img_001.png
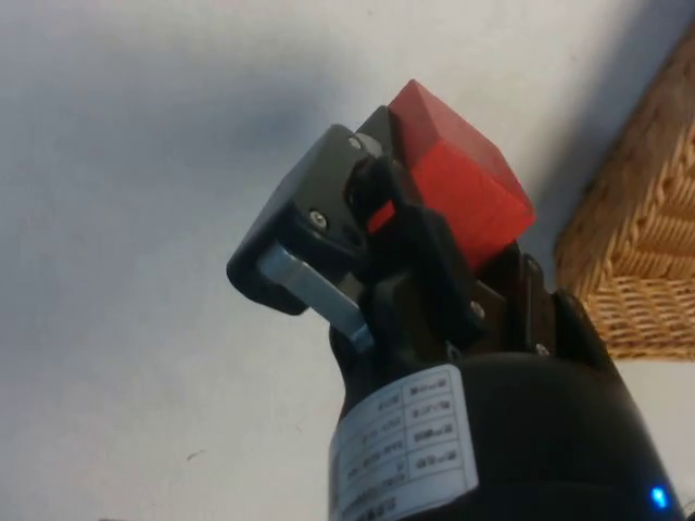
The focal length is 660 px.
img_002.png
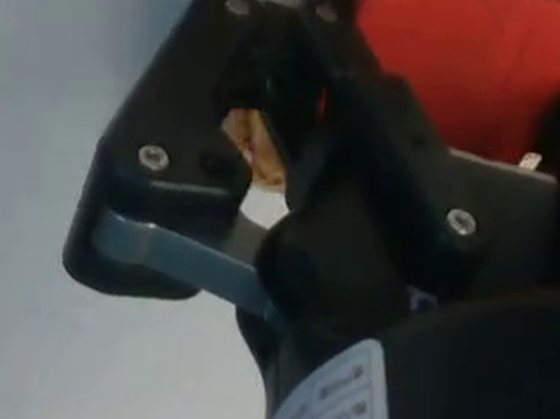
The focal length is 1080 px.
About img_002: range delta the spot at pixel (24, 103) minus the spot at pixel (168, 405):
-5.1 inches
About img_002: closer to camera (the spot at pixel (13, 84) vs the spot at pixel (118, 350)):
The spot at pixel (13, 84)
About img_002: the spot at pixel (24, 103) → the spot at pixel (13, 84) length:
0.4 inches
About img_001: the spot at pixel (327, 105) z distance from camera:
13.0 inches
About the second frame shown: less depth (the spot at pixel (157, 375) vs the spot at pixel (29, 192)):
The spot at pixel (29, 192)
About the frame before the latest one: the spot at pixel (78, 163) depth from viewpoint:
12.7 inches
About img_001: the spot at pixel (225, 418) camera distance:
18.6 inches
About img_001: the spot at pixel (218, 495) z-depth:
21.0 inches
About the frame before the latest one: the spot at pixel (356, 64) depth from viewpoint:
12.6 inches
